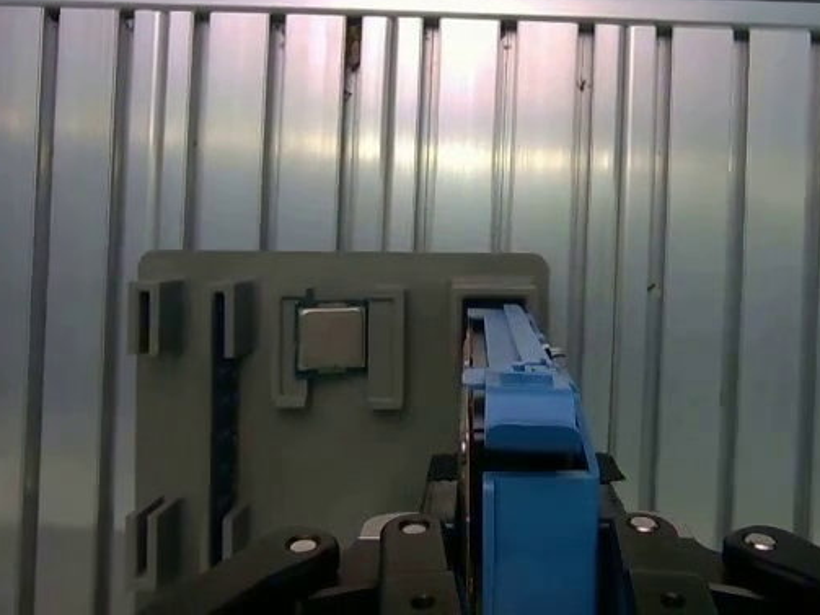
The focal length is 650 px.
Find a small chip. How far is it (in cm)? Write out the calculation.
Location: (333, 340)
Edge pixels: (297, 338), (365, 338)
Apparent size = 365 - 297 = 68 px
Actual size: about 3.3 cm
Distance from the camera = focal length * actual size / apparent size = 650 * 3.3 / 68 = 31.5 cm
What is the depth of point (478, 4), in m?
0.332
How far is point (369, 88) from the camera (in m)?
0.333
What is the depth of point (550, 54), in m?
0.332
